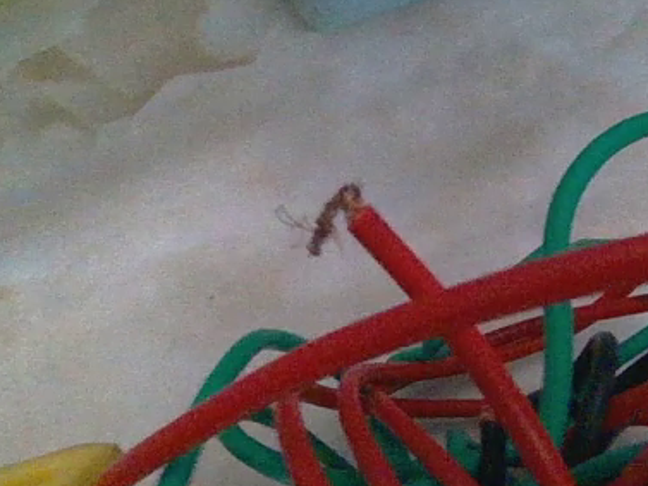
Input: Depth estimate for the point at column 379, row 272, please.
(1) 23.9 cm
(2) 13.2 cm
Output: 2
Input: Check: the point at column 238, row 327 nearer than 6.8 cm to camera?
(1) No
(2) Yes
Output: 1
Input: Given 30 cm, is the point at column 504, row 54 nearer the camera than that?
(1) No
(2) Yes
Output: 2
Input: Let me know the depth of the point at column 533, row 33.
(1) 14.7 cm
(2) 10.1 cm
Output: 1
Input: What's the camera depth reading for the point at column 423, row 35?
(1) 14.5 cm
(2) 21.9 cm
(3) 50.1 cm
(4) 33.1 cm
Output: 1
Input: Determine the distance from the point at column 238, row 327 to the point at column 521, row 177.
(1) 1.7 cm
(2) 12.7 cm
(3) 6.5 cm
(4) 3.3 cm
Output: 3
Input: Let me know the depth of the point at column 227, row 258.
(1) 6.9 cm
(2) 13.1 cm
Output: 2
